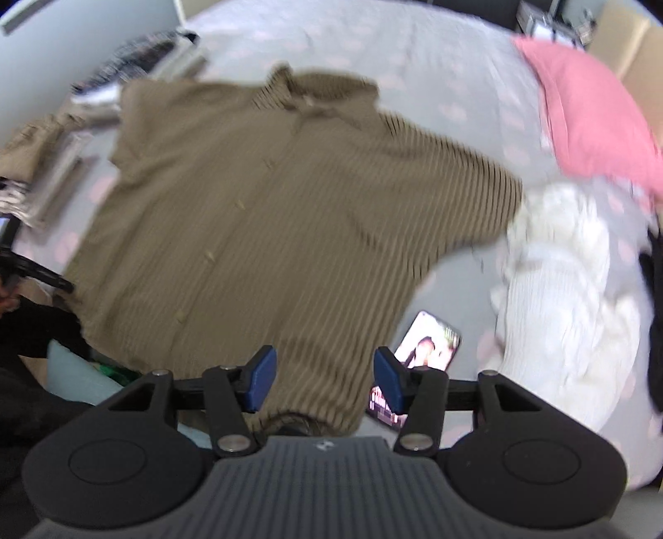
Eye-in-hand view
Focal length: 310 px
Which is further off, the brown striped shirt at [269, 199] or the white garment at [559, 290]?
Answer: Ranking the brown striped shirt at [269, 199] and the white garment at [559, 290] by depth, the farther comes out as the brown striped shirt.
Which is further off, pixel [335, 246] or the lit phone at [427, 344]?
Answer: Ranking pixel [335, 246] and the lit phone at [427, 344] by depth, the farther comes out as pixel [335, 246].
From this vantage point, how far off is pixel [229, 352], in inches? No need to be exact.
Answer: The estimated depth of pixel [229, 352] from the camera is 15 in.
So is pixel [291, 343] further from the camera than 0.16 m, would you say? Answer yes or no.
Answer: yes
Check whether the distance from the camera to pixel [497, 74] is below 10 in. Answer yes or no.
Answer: no
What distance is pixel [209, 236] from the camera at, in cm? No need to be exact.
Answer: Measured from the camera, pixel [209, 236] is 46 cm away.
